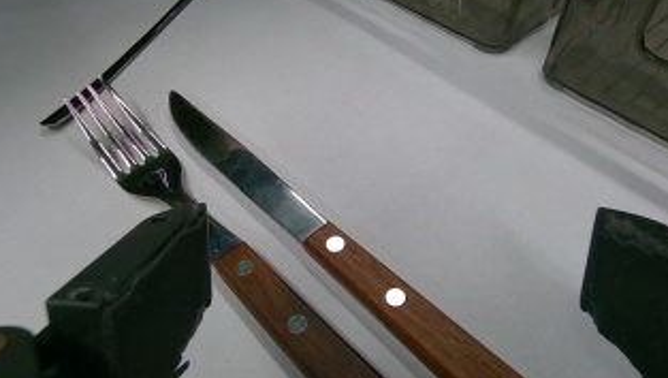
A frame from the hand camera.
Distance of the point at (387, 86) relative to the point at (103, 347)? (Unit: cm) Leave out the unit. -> 17.6
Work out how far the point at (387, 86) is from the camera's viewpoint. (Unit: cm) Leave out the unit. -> 21.3
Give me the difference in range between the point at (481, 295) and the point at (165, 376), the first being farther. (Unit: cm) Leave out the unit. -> 7.3
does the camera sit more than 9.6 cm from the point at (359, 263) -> Yep
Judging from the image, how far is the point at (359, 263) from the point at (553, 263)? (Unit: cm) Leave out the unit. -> 6.4
